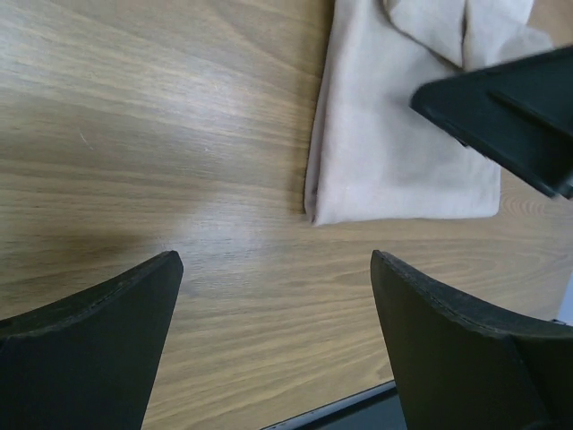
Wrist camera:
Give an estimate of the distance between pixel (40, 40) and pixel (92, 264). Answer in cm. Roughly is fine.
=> Just about 9 cm.
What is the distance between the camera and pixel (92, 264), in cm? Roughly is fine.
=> 15 cm, roughly.
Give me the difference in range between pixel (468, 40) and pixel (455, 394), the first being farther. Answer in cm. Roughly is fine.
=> 16 cm behind.
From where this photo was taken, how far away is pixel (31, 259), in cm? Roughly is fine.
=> About 14 cm from the camera.
